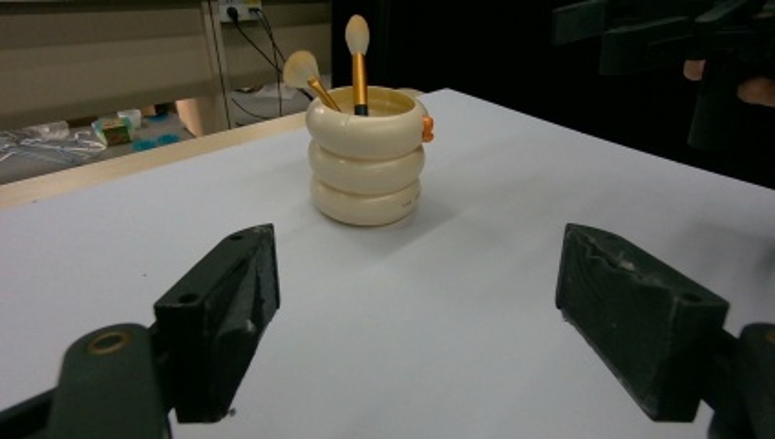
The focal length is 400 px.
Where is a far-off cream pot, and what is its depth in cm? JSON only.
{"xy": [366, 152], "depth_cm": 30.2}
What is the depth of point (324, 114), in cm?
30.4
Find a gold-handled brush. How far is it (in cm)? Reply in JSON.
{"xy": [300, 68], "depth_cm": 30.3}
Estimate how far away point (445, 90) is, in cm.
70.7
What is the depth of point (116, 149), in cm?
190.2
